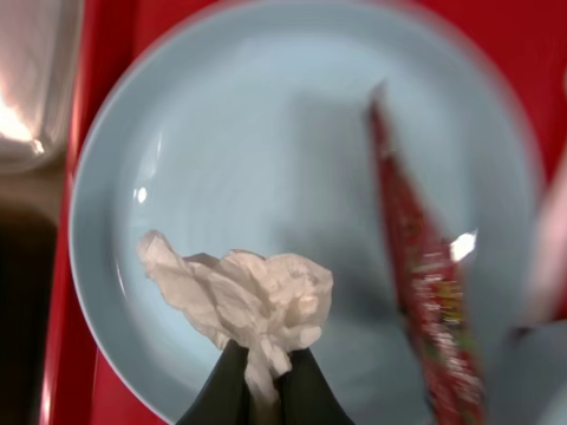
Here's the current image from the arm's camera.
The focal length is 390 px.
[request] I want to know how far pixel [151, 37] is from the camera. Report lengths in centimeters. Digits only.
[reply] 15.9
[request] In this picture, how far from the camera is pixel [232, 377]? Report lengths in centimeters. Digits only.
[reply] 6.8
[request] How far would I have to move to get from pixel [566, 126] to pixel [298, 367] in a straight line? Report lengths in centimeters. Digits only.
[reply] 18.8
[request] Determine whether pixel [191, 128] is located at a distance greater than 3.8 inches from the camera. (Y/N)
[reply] Y
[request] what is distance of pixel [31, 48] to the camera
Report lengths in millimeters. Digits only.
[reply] 148
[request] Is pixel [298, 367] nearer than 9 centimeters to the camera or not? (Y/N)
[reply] Y
